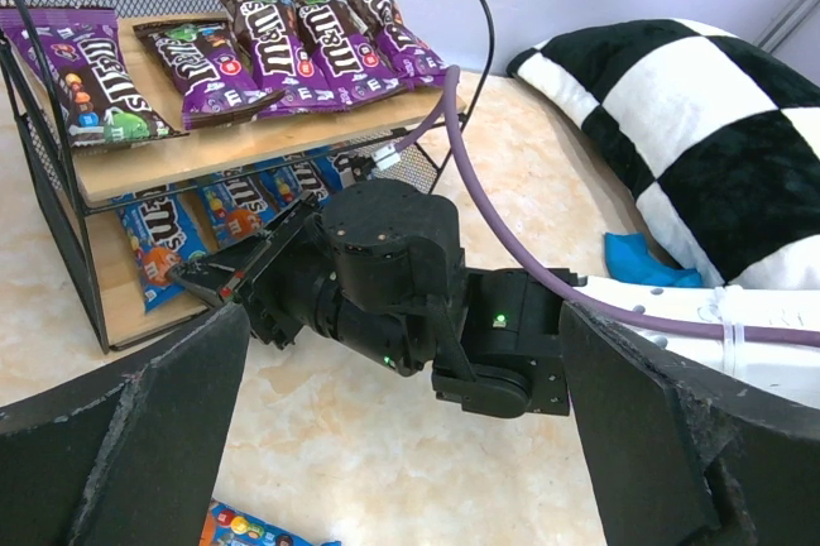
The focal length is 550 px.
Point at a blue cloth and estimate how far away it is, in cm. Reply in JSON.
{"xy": [633, 268], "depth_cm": 62.0}
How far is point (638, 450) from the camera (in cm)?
10.0
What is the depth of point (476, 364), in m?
0.30
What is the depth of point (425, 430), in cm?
44.1
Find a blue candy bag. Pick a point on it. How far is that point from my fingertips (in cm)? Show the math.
Where the fingertips would meet: pixel (403, 314), depth ≈ 14.9 cm
Blue candy bag: pixel (158, 223), depth ≈ 43.2 cm
Ahead = object depth - fingertip depth = 43.2 - 14.9 = 28.3 cm
Right of the fingertips ≈ -19.4 cm
Down from the fingertips ≈ -3.5 cm
Distance = √(ahead² + right² + down²) = √(28.3² + (-19.4)² + (-3.5)²) = 34.5 cm
